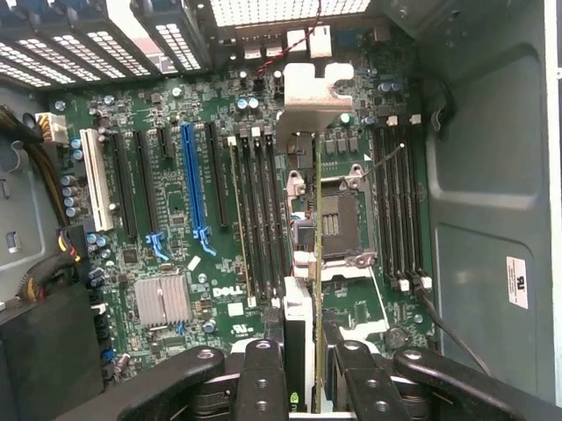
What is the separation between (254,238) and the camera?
0.308 meters

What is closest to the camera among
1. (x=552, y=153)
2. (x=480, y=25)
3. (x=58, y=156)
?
(x=552, y=153)

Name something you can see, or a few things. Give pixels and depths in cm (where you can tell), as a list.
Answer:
- card (299,323)
- processor socket (338,215): 31.0 cm
- small silver heat sink (163,298): 30.2 cm

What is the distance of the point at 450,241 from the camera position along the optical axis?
0.288 meters

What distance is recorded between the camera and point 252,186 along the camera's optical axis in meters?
0.302

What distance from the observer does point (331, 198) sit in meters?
0.308

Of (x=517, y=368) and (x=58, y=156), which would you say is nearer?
(x=517, y=368)

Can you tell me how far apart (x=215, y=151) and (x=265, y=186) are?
5.2cm

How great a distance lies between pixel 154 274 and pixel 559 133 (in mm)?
302

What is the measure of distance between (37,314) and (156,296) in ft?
0.303

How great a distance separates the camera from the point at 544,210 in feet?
0.604

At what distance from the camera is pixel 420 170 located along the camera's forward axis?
0.311 m

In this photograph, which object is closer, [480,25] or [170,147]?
[480,25]

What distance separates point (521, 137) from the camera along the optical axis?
7.77 inches

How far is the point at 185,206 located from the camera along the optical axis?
306mm

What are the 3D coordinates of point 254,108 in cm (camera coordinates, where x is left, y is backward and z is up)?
(2.2, -29.6, 9.1)

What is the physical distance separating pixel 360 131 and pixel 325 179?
0.174 ft

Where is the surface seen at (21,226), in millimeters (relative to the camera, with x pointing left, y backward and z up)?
(194, -256, -9)
